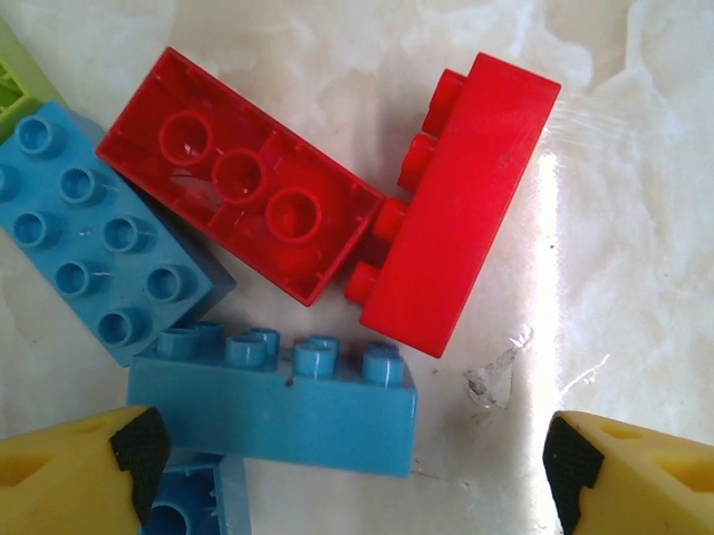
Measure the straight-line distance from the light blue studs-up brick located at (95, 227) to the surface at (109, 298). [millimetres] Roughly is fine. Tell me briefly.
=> Somewhere around 18 millimetres.
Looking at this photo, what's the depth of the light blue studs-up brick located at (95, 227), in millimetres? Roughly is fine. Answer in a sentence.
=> It's about 108 millimetres away.
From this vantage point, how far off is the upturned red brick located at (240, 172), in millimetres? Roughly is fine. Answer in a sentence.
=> That's 108 millimetres.
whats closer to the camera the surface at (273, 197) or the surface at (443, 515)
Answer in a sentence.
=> The surface at (273, 197) is closer to the camera.
